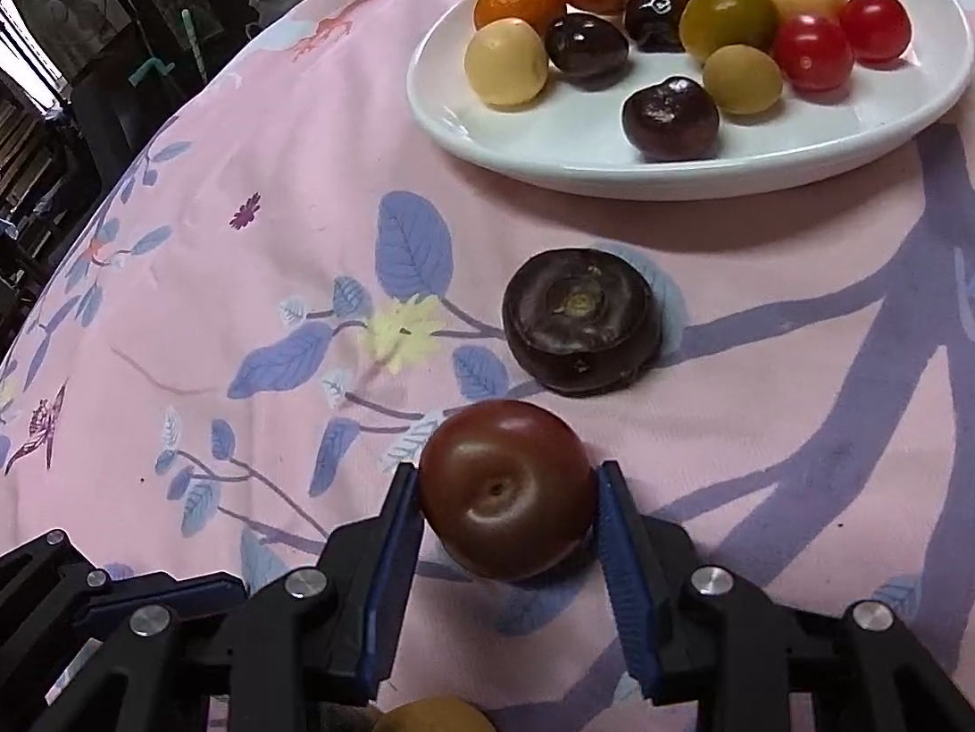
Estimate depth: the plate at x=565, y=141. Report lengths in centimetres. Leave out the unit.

20.4

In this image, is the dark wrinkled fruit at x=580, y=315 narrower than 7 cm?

yes

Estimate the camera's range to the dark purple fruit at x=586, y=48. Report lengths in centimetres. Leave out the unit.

20.3

